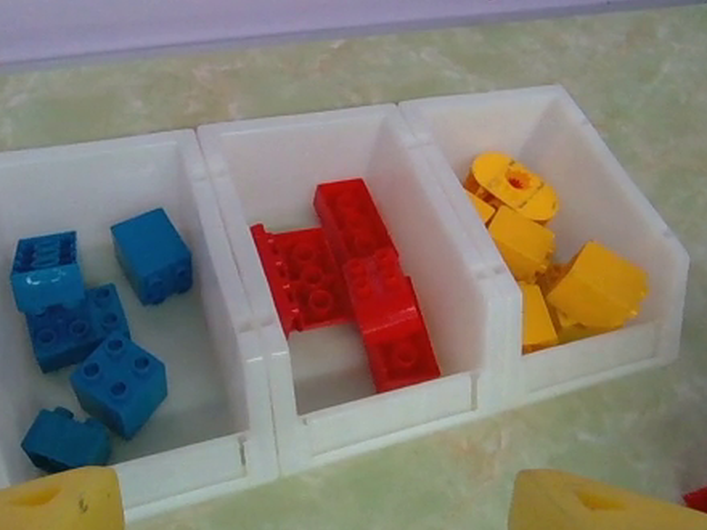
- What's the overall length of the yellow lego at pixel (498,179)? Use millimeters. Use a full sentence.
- The real-world length of the yellow lego at pixel (498,179) comes to approximately 62 millimeters.
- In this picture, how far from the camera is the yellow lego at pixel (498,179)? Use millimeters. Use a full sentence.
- The range from the camera to the yellow lego at pixel (498,179) is 417 millimeters.
